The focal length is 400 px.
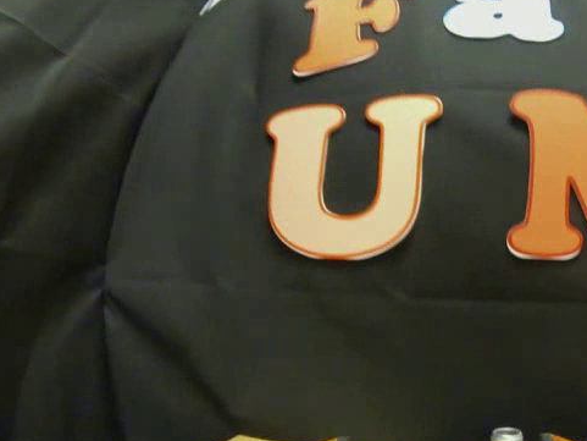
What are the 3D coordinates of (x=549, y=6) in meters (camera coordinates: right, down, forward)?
(0.411, -0.491, 0.521)

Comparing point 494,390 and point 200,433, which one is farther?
point 200,433

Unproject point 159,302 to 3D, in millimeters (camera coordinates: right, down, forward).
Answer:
(-248, 148, 659)

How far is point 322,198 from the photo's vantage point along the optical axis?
1.933 ft

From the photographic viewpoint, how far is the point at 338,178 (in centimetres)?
58.6

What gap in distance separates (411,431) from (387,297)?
0.782 ft

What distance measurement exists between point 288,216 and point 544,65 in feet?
1.606

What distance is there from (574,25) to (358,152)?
18.75 inches

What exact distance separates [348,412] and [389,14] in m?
0.800

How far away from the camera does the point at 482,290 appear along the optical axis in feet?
1.547

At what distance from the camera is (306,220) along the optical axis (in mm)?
577

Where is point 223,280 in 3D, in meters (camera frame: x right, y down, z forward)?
(-0.117, 0.104, 0.630)

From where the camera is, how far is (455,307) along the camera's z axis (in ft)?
1.579

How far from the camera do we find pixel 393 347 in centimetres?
50.6

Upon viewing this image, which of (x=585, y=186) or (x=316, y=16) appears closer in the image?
(x=585, y=186)

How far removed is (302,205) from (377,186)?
4.55 inches

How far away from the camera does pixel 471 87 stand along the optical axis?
1.729ft

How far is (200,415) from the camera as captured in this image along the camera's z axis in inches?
24.65

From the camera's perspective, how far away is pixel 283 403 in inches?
21.94

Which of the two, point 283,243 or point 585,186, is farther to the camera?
point 283,243

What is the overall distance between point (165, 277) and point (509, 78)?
2.243ft
